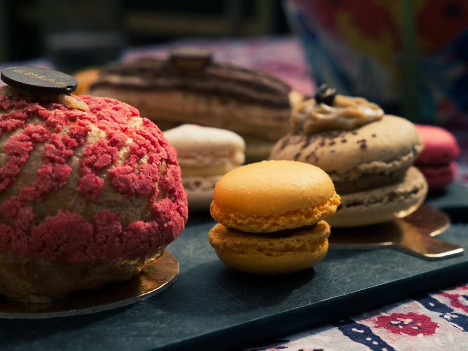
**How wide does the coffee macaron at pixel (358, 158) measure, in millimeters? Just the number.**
68

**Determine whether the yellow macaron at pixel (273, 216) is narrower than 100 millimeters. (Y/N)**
Y

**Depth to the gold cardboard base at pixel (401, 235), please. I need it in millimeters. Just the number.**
442

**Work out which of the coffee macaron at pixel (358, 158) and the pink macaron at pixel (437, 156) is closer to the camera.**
coffee macaron

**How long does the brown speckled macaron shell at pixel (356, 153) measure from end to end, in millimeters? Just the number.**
65

